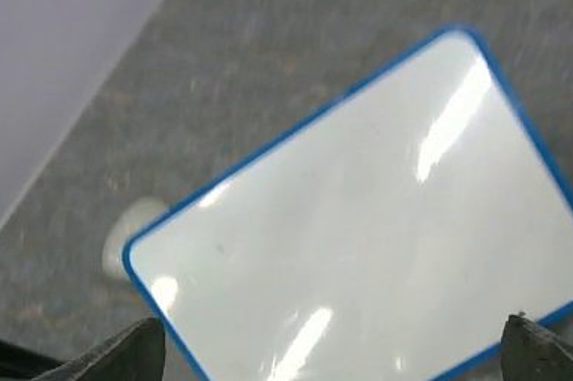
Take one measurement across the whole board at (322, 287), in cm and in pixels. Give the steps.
True span ≈ 29.8 cm
Endpoints: (191, 365), (548, 155)
Span in the image = √((548 − 191)² + (365 − 155)²) = 414 px
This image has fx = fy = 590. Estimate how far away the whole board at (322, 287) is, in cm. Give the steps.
Depth = focal length × true span ÷ span in the image = 590 × 29.8 ÷ 414 = 42.5 cm
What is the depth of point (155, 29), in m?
0.761
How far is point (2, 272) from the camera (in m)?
0.706
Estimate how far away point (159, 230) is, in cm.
42.7
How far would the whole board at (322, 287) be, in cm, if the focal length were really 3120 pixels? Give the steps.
Depth = focal length × true span ÷ span in the image = 3120 × 29.8 ÷ 414 = 224.6 cm
